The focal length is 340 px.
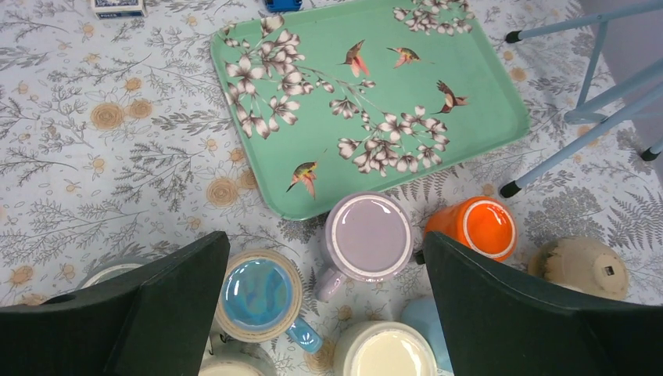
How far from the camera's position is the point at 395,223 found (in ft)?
1.255

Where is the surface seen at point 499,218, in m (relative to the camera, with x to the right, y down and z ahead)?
(0.203, 0.032, 0.409)

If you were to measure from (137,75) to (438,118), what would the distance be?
443 mm

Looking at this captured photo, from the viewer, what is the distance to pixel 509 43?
60.4 cm

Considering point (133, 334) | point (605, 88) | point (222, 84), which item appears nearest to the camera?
point (133, 334)

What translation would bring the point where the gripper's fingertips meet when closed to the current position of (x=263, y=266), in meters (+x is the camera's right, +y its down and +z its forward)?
(-0.062, 0.051, 0.165)

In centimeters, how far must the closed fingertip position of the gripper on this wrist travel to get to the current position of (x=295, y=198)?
30.6

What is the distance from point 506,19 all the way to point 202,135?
580mm

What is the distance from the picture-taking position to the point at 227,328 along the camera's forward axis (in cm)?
29.6

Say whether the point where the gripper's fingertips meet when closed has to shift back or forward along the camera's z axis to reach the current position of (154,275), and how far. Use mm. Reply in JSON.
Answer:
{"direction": "back", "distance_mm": 58}

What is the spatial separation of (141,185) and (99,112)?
0.117m

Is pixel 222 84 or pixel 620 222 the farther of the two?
pixel 620 222

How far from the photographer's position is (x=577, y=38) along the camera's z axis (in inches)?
25.20

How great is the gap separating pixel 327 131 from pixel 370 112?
75mm

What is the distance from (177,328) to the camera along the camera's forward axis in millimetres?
99

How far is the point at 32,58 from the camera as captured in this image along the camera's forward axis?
0.441 metres

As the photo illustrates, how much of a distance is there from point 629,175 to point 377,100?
46.0 centimetres

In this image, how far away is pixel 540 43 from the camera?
61.9cm

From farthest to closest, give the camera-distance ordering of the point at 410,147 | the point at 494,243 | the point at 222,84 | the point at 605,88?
1. the point at 605,88
2. the point at 410,147
3. the point at 222,84
4. the point at 494,243

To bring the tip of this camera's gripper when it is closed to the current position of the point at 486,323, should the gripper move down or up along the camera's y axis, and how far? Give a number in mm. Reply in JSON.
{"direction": "down", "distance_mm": 18}

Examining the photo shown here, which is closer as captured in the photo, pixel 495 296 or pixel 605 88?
pixel 495 296

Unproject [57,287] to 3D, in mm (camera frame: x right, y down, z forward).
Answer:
(-312, 109, 376)

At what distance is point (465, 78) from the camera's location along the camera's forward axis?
558mm

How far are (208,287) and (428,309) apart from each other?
12.89 inches

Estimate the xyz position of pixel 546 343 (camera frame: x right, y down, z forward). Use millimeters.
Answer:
(43, 30, 66)

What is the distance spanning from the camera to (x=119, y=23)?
0.477m

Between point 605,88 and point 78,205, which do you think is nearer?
point 78,205
